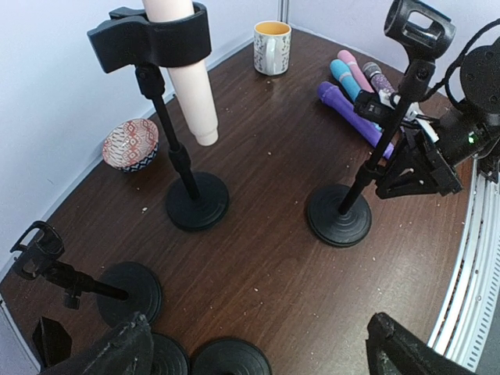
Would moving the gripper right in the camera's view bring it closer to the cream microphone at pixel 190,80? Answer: no
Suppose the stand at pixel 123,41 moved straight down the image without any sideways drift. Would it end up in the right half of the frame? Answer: no
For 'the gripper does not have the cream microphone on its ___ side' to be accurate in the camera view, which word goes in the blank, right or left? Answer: right
